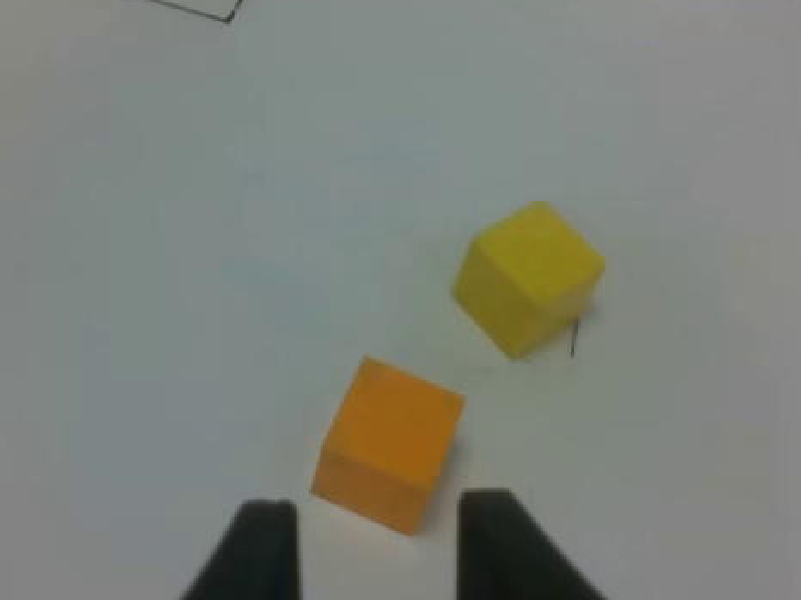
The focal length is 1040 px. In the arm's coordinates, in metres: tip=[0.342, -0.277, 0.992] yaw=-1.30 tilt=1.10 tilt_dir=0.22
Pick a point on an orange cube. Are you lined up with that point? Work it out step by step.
Orange cube: pixel (391, 444)
Going straight down, the gripper lands: below the picture
Gap right in the picture ≈ 0.045 m
Gap up in the picture ≈ 0.135 m
Picture right, in the arm's axes = (cos(yaw), sin(yaw)) = (cos(-1.30), sin(-1.30)) = (0.267, -0.964)
Picture up, in the arm's axes = (-sin(yaw), cos(yaw)) = (0.964, 0.267)
Move = gap right × picture right + gap up × picture up = 0.045 × (0.267, -0.964) + 0.135 × (0.964, 0.267) = (0.142, -0.007) m
Goal = tip + move = (0.342, -0.277) + (0.142, -0.007) = (0.484, -0.284) m
Length of the move = √(0.142² + (-0.007)²) = 0.142 m
Lined up (within 0.02 m)? 0.142 ≥ 0.02, so no
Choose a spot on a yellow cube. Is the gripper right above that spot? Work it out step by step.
Yellow cube: pixel (528, 279)
Going straight down, the gripper lands: below the picture
Gap right in the picture ≈ 0.103 m
Gap up in the picture ≈ 0.209 m
Picture right, in the arm's axes = (cos(yaw), sin(yaw)) = (cos(-1.30), sin(-1.30)) = (0.267, -0.964)
Picture up, in the arm's axes = (-sin(yaw), cos(yaw)) = (0.964, 0.267)
Move = gap right × picture right + gap up × picture up = 0.103 × (0.267, -0.964) + 0.209 × (0.964, 0.267) = (0.229, -0.043) m
Goal = tip + move = (0.342, -0.277) + (0.229, -0.043) = (0.571, -0.320) m
Length of the move = √(0.229² + (-0.043)²) = 0.233 m
Lined up (within 0.02 m)? 0.233 ≥ 0.02, so no
